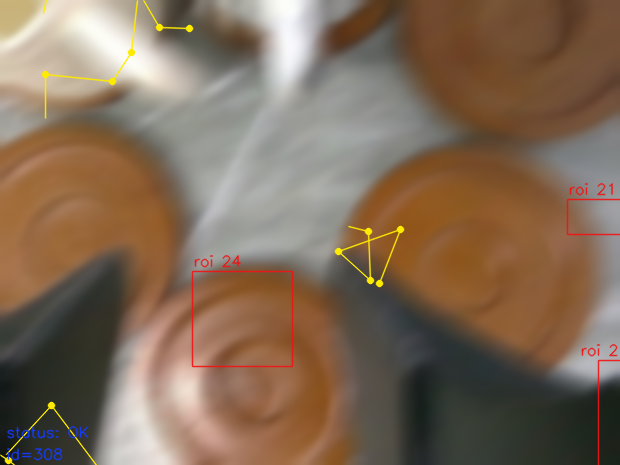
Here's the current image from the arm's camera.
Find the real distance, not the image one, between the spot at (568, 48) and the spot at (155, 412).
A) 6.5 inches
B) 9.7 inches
B
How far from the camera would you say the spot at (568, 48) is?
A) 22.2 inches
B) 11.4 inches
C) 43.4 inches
B
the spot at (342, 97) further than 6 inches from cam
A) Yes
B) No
A
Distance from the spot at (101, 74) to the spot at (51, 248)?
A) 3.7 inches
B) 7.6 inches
A
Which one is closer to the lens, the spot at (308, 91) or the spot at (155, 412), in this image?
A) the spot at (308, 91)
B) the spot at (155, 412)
A
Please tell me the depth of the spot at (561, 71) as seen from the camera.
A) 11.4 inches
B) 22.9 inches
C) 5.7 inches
A
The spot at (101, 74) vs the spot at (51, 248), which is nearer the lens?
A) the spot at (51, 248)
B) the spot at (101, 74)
B
